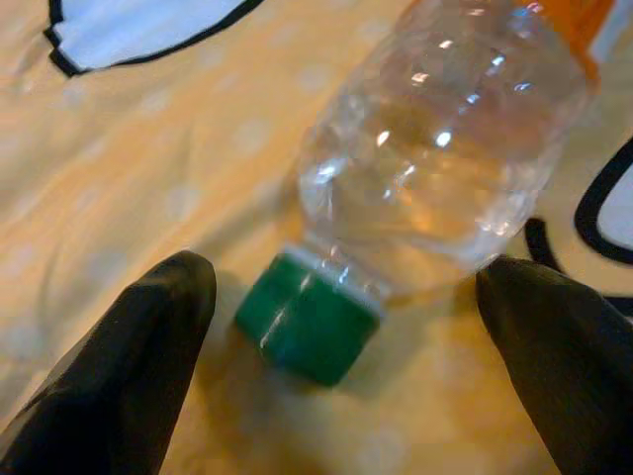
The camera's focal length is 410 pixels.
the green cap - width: 1.1 in
